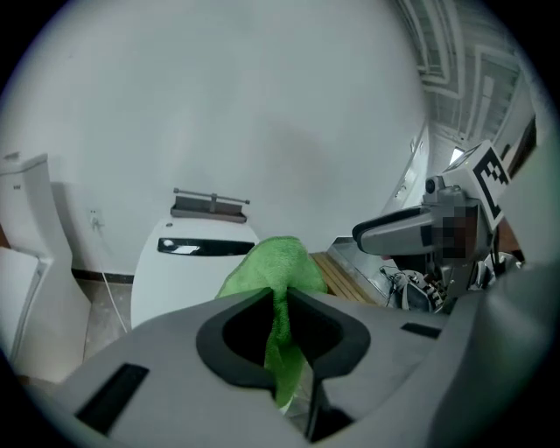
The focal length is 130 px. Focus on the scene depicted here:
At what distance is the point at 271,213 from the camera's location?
726mm

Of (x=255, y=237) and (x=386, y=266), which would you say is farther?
(x=386, y=266)

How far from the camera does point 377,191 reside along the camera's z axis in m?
1.183

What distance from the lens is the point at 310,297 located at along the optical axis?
0.284 feet

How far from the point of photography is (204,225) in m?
0.428

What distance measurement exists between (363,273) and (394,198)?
52.60 inches

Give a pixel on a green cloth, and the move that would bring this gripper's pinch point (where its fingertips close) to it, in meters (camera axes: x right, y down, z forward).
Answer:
[274, 268], offset (-0.013, -0.013, 0.005)

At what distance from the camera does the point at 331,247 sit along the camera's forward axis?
4.218ft

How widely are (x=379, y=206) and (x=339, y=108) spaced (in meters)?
1.363

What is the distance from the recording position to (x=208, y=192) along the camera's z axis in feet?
1.668

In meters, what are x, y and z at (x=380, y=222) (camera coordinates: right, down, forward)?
(0.136, -0.001, 0.154)

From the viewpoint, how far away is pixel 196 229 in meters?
0.393

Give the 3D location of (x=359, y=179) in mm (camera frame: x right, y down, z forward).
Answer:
(626, -348, 926)

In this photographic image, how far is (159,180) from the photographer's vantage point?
38.1 centimetres

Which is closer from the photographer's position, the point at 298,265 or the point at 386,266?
the point at 298,265

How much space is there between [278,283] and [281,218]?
0.681 metres

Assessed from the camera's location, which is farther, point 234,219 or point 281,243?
point 234,219

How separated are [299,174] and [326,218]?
47.6 centimetres
